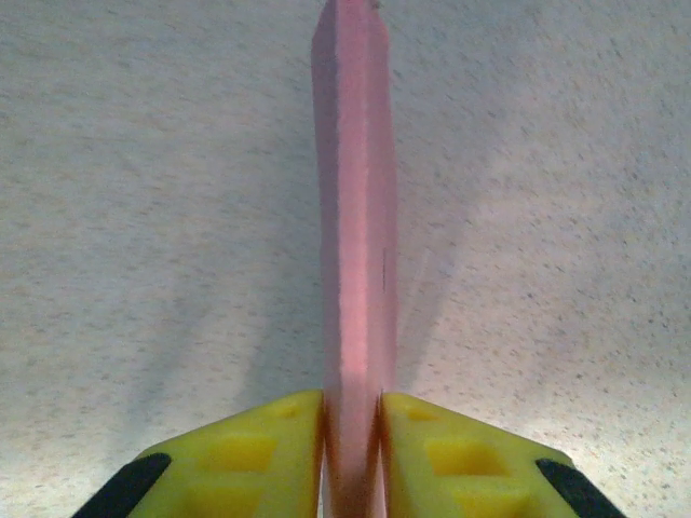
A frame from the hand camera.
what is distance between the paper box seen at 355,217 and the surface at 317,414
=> About 4.2 centimeters.
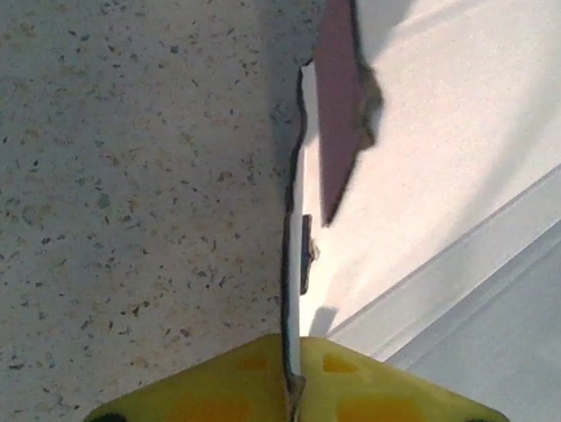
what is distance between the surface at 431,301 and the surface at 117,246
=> About 13.0 centimeters.
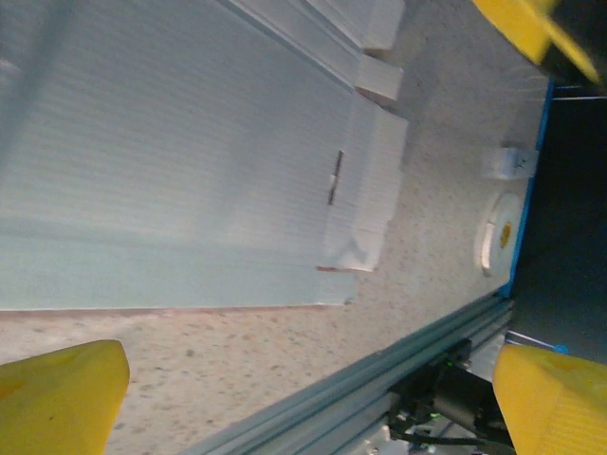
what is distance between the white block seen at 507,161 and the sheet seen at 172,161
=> About 45.5 centimeters.
